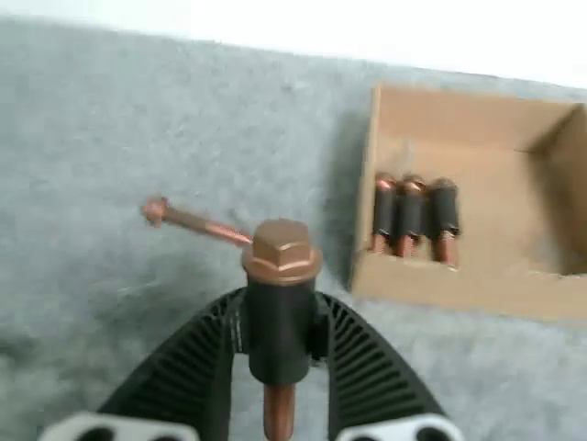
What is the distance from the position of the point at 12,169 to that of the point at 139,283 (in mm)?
163

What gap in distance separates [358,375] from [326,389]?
138 millimetres

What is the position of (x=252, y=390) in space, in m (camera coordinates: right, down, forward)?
(-0.027, 0.087, 0.215)

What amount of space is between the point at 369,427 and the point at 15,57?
53.5 cm

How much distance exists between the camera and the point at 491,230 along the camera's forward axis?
0.944ft

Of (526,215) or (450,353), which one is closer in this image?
(450,353)

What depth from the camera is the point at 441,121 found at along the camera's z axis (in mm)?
320

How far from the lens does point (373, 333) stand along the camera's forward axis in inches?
4.03

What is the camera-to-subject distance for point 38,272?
0.848ft

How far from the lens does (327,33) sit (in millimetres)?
411

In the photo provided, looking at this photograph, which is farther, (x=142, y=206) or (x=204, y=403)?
(x=142, y=206)

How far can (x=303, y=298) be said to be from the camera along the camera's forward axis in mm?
107

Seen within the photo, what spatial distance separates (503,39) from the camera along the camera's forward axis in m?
0.381

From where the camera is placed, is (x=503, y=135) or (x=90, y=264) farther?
(x=503, y=135)

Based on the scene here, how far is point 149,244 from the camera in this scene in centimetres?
27.5

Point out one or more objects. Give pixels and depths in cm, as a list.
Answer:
- black sleeve [277,343]: 11.1 cm

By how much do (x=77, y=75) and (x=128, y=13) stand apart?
9.5 centimetres

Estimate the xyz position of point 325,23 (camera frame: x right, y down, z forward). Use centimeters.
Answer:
(2.0, -19.2, 40.4)
